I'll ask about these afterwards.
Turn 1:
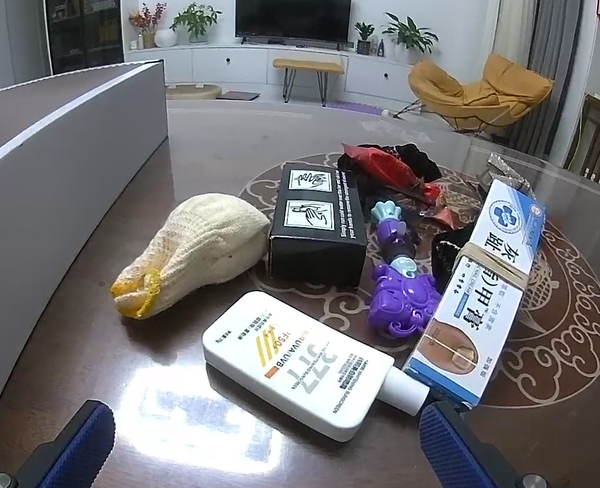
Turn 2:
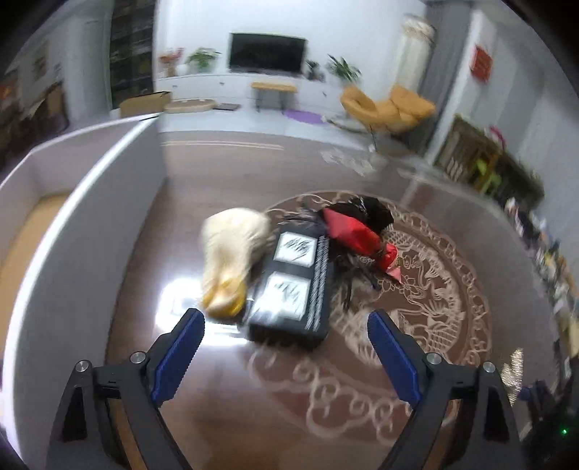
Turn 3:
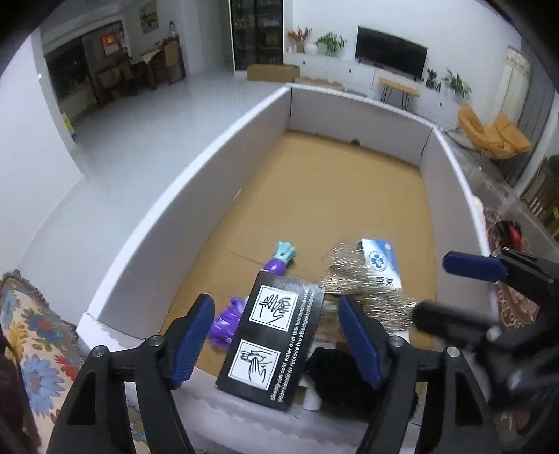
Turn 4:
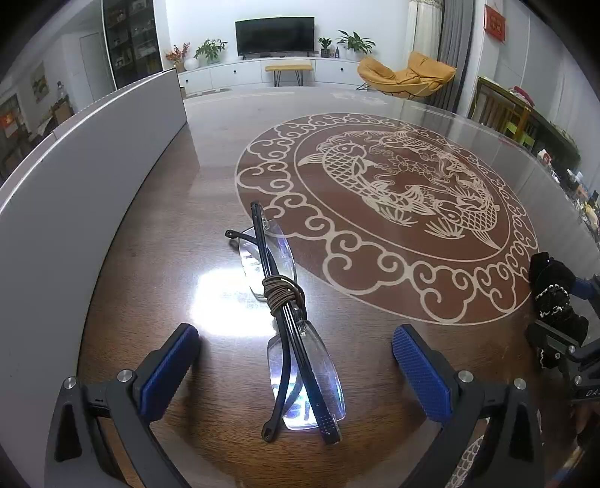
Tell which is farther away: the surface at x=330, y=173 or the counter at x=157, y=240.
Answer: the surface at x=330, y=173
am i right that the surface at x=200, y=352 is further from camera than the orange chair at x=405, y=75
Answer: nope
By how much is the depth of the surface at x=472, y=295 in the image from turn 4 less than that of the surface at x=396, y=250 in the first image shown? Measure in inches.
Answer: 4.5 in
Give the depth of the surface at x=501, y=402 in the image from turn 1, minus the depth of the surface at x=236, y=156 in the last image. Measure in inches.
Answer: -1.9 in
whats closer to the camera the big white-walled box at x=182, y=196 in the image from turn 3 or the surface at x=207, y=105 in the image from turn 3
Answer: the big white-walled box at x=182, y=196 in the image from turn 3
